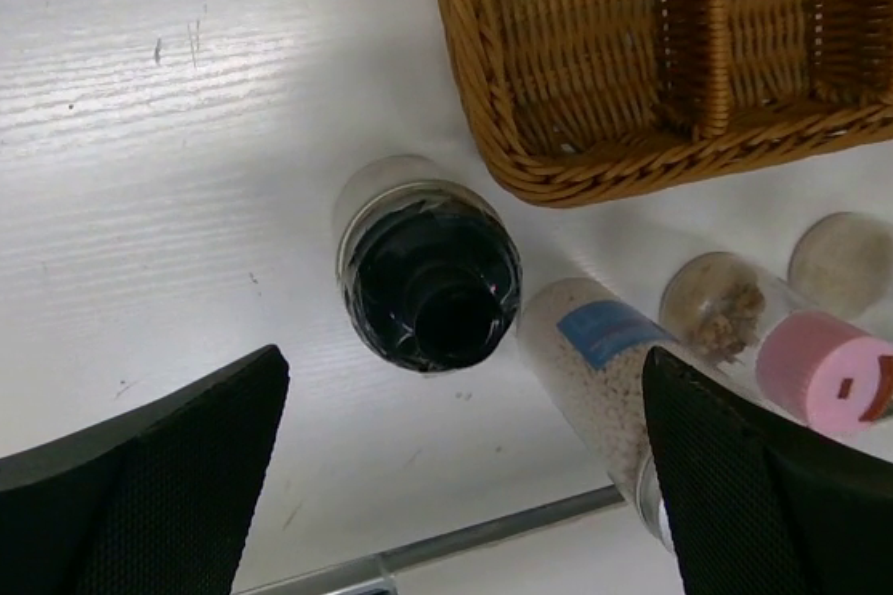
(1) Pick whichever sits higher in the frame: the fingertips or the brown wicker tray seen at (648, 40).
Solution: the brown wicker tray seen at (648, 40)
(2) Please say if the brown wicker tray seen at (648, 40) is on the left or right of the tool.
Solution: right
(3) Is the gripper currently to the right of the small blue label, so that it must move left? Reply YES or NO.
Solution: NO
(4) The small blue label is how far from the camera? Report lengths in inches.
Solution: 10.6 inches
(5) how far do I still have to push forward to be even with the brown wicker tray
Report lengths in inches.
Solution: 7.6 inches
